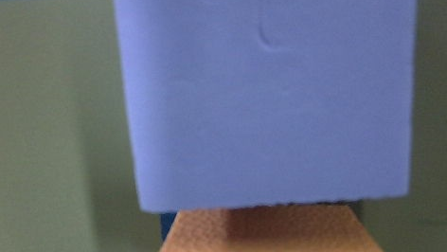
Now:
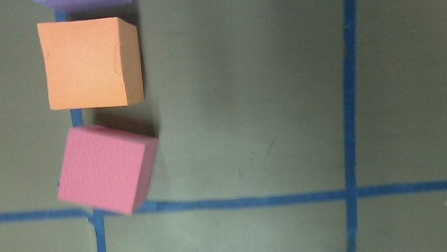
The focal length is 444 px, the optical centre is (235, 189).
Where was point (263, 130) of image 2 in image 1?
out of view
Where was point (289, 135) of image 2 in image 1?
out of view
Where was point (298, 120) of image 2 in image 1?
out of view
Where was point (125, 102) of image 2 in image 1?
out of view
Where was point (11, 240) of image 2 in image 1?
out of view
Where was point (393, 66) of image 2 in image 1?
out of view
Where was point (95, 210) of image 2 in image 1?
out of view
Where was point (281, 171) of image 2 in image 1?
out of view
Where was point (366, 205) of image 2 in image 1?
out of view
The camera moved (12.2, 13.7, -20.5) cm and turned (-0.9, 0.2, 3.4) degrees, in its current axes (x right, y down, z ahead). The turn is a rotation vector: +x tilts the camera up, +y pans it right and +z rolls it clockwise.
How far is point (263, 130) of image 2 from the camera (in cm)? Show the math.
In image 1: out of view, so can't triangulate
Estimated depth ~ 38.8 cm
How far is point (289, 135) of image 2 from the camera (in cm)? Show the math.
In image 1: out of view, so can't triangulate
Estimated depth ~ 38.9 cm
